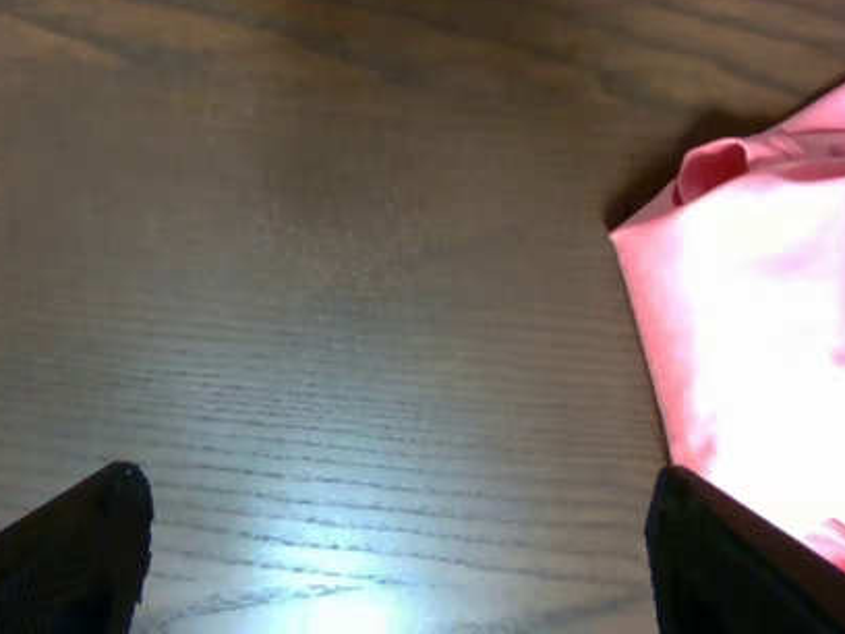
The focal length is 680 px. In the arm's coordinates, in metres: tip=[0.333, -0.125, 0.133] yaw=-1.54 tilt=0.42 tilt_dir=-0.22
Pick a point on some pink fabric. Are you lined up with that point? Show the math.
Pink fabric: at (833, 253)
Going straight down, the gripper lands at: (342, 338)
Error right in the picture ≈ 0.166 m
Error up in the picture ≈ 0.031 m
Picture right, in the arm's axes = (cos(yaw), sin(yaw)) = (cos(-1.54), sin(-1.54)) = (0.031, -1.000)
Picture up, in the arm's axes = (-sin(yaw), cos(yaw)) = (1.000, 0.031)
Move = error right · picture right + error up · picture up = 0.166 · (0.031, -1.000) + 0.031 · (1.000, 0.031) = (0.036, -0.165) m
New position = tip + move = (0.333, -0.125) + (0.036, -0.165) = (0.369, -0.290) m
Distance to move = √(0.036² + (-0.165)²) = 0.169 m
Lined up (within 0.02 m)? 0.169 ≥ 0.02, so no
